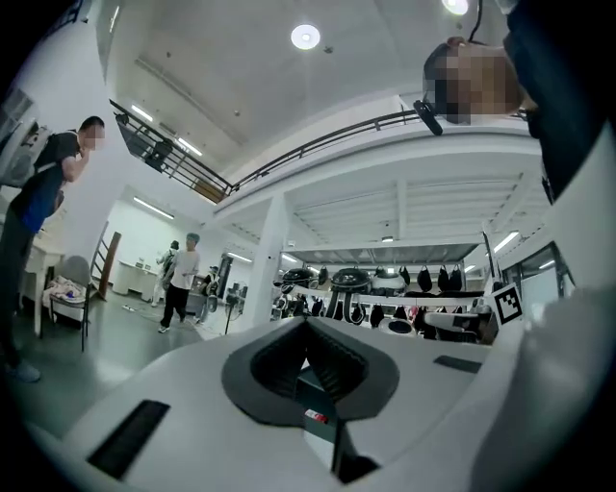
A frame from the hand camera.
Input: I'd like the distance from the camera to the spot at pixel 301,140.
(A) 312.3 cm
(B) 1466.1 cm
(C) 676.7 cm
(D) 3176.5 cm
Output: (A)
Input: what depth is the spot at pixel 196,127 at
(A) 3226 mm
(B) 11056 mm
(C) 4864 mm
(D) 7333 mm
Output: (A)
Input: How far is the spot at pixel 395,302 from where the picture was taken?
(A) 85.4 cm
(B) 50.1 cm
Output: (A)
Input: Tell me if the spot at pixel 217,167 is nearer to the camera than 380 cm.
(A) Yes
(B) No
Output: (B)
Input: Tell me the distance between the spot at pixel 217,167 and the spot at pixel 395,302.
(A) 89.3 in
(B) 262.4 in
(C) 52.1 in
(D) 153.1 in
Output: (B)
